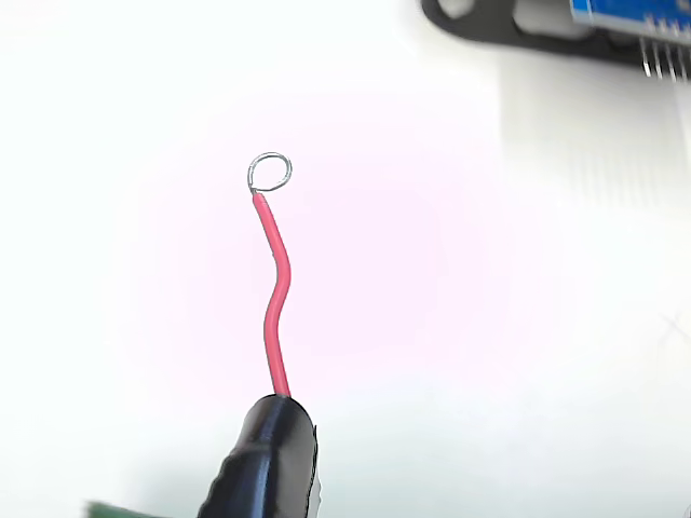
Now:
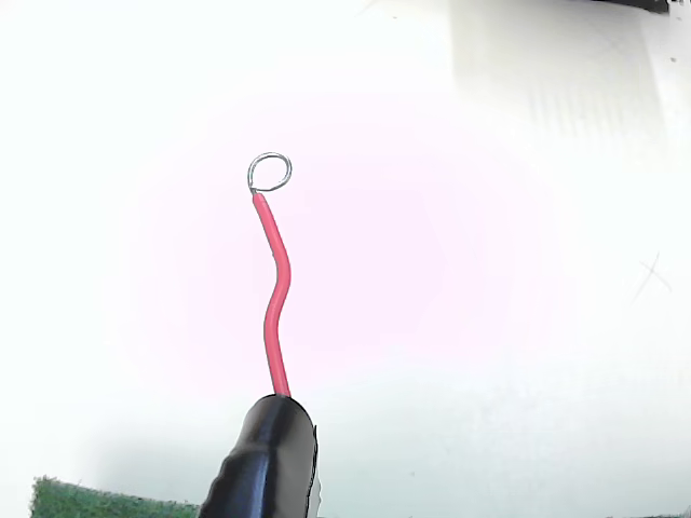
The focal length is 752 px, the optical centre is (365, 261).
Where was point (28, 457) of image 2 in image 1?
[83, 482]
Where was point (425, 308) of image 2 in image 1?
[467, 361]
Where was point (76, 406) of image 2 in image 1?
[132, 437]
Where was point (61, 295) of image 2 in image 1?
[119, 330]
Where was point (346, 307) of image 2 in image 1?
[394, 357]
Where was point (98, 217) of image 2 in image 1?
[158, 257]
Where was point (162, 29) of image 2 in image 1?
[220, 74]
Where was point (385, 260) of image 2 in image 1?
[432, 315]
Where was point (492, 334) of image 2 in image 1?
[527, 387]
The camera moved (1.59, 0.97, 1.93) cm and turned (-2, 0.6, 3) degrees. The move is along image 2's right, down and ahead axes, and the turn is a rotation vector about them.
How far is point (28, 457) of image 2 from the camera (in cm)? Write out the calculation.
In image 1: (83, 482)
Lens distortion: too large to triangulate
Depth by eye ~ 22.8 cm
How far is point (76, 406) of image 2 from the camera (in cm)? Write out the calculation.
In image 1: (132, 437)
Lens distortion: too large to triangulate
Depth by eye ~ 23.7 cm
